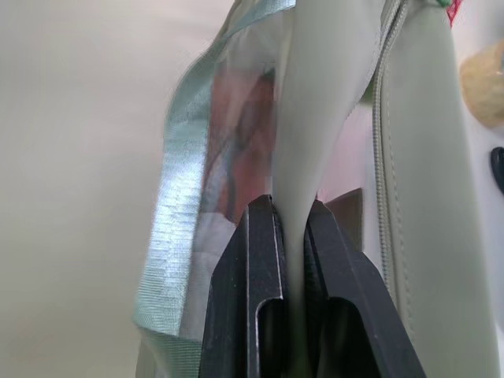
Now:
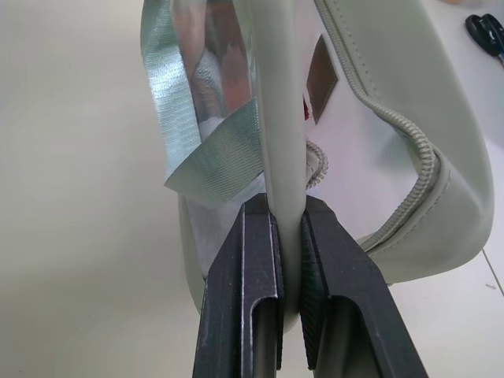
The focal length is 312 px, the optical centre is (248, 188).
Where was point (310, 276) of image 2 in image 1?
on the gripper
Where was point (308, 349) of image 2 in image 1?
on the gripper
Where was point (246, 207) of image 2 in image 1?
on the gripper
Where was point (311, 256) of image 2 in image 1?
on the gripper
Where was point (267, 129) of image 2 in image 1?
moved
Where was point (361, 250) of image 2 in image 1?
on the gripper
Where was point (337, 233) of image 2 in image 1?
on the gripper
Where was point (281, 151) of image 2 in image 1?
moved
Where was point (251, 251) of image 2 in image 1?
on the gripper
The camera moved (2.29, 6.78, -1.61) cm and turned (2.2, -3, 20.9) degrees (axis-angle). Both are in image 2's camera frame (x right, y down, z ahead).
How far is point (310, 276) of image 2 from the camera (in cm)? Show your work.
Match in image 1: it moves with the camera, so can't triangulate
Depth ≈ 6.6 cm
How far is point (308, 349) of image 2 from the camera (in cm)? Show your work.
Match in image 1: it moves with the camera, so can't triangulate
Depth ≈ 7.0 cm
